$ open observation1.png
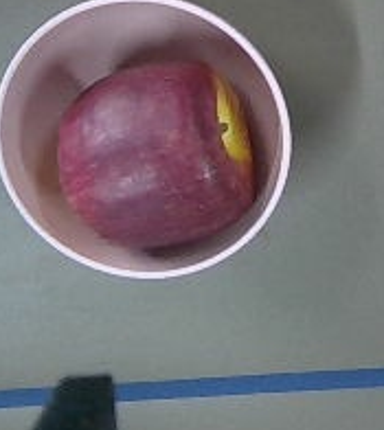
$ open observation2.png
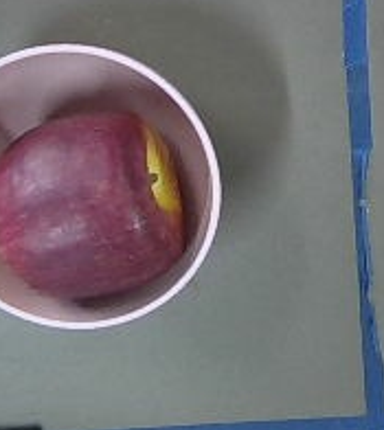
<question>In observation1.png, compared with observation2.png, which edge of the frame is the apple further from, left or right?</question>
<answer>Left</answer>
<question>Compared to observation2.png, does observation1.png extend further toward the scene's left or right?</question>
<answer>Left</answer>
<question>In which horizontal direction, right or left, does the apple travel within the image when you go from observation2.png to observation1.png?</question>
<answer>Right</answer>
